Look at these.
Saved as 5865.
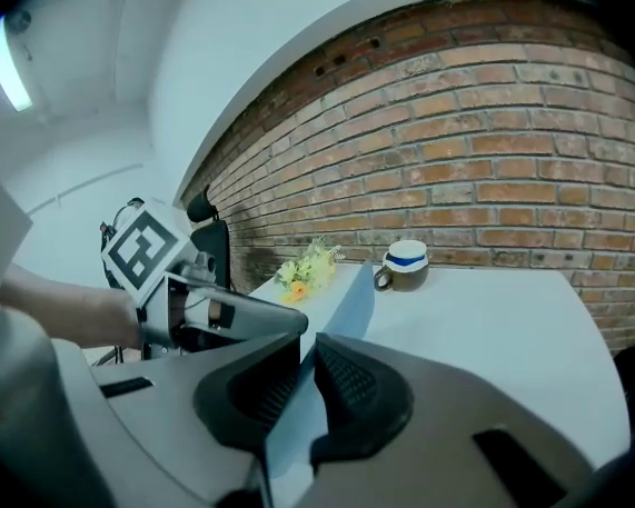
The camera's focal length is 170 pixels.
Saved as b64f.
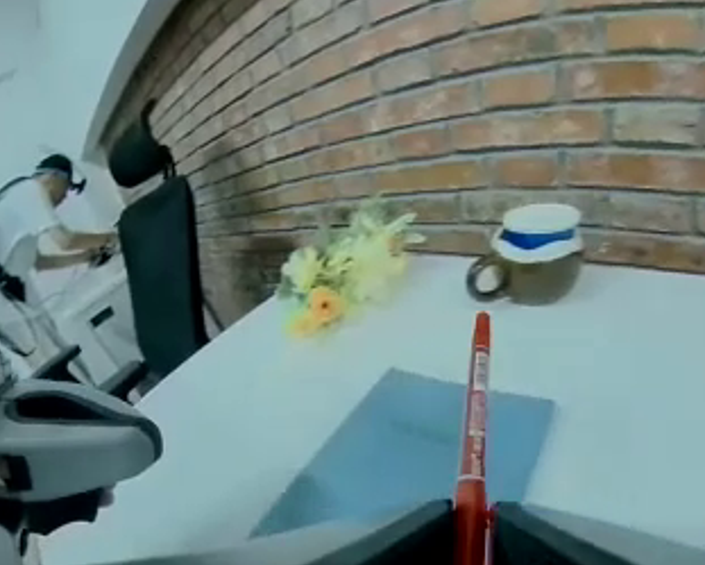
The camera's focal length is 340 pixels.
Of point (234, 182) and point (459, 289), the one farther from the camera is point (234, 182).
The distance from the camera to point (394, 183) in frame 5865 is 0.446 metres.
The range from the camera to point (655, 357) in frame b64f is 0.195 metres.
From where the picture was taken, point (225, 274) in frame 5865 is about 0.756 metres away.
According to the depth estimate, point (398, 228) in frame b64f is 0.437 metres from the camera.
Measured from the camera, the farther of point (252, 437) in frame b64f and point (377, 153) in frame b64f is point (377, 153) in frame b64f.
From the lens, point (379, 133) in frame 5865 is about 0.403 metres away.
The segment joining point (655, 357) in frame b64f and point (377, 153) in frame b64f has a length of 0.580 metres.
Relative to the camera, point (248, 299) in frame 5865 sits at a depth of 0.133 metres.
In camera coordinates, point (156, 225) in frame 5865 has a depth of 0.102 metres.
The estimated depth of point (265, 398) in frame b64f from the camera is 0.346 metres.
